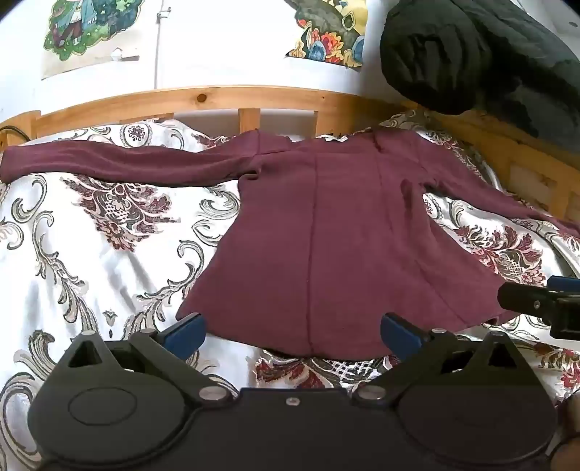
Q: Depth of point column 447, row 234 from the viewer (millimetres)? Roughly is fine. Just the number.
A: 371
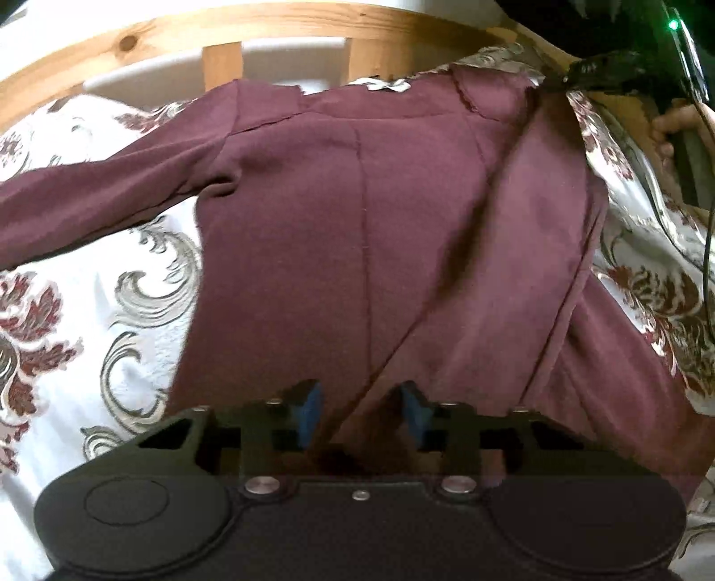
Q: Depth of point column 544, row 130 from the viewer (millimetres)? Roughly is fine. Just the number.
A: 265
